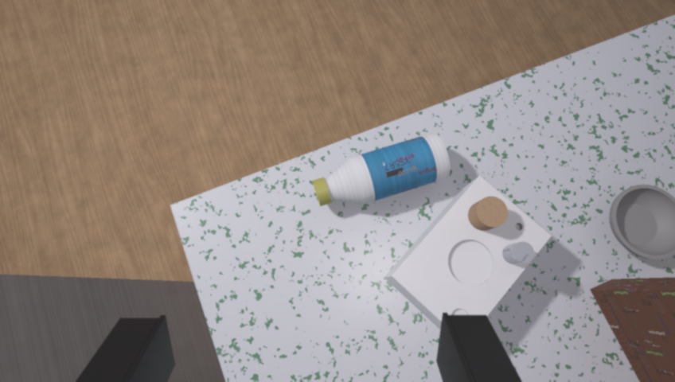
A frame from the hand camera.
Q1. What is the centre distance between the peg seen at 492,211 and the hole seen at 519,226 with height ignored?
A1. 3.7 cm

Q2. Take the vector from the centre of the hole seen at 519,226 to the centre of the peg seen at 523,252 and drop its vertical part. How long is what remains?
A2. 2.9 cm

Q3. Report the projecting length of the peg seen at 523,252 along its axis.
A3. 2.5 cm

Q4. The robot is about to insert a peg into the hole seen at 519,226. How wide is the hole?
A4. 0.8 cm

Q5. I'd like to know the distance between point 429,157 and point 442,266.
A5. 11.4 cm

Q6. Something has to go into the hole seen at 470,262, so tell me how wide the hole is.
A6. 4.5 cm

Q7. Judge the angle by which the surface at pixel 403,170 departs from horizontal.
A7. 22 degrees

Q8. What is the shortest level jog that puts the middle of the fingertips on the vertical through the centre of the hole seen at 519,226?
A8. 20.8 cm

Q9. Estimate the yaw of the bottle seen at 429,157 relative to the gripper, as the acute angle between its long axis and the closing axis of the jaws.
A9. 17 degrees

